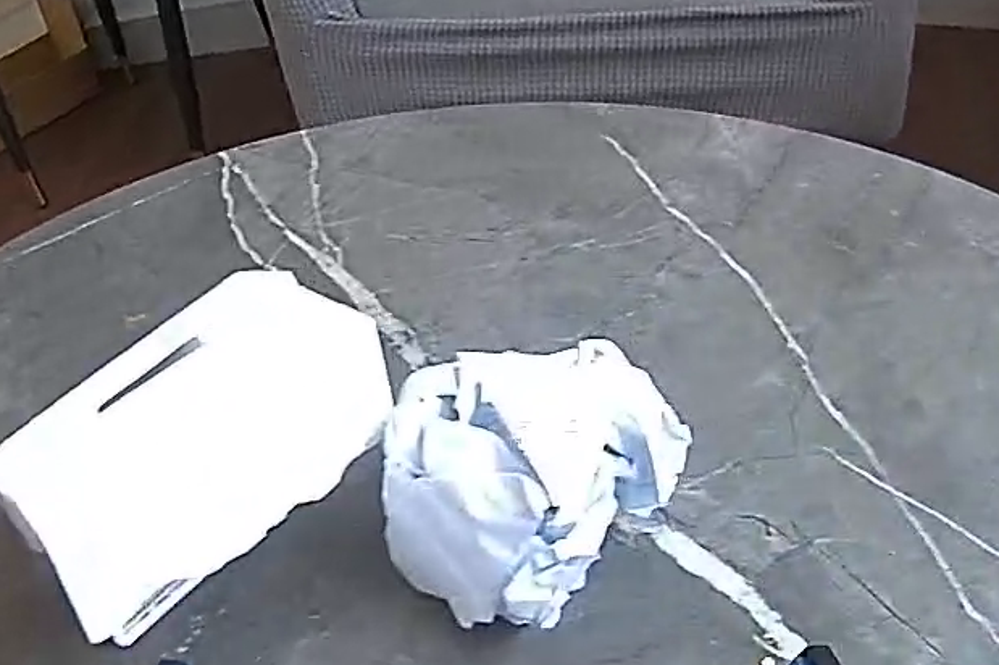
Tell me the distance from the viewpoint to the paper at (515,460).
Approx. 171 mm
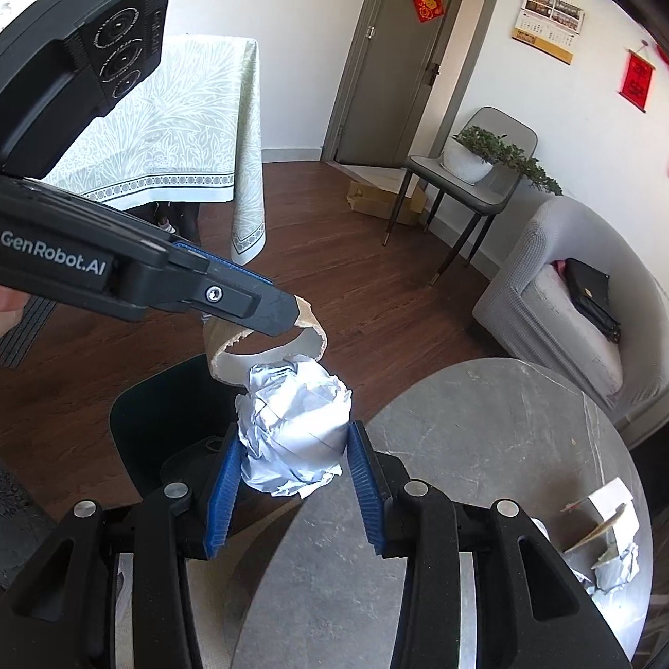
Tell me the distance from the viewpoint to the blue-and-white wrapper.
Approx. 113 mm
